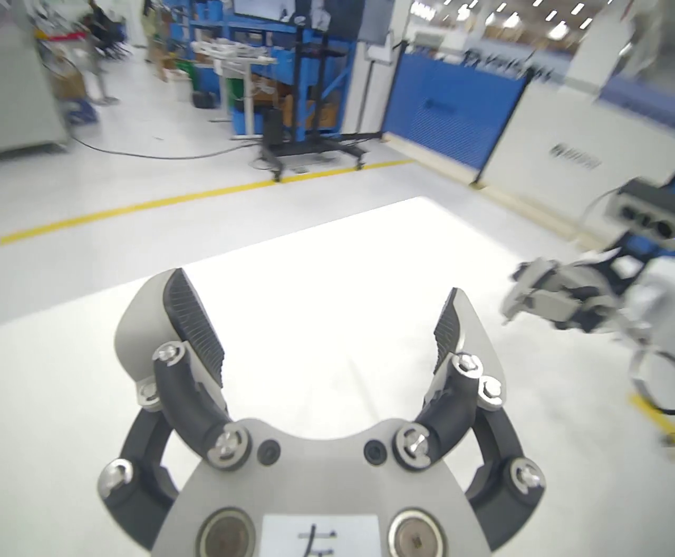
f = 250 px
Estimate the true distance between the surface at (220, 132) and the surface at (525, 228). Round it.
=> Around 3.3 m, point to point.
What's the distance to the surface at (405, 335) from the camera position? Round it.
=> The surface at (405, 335) sits about 0.4 m away.
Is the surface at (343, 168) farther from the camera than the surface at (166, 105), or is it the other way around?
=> That's the surface at (166, 105).
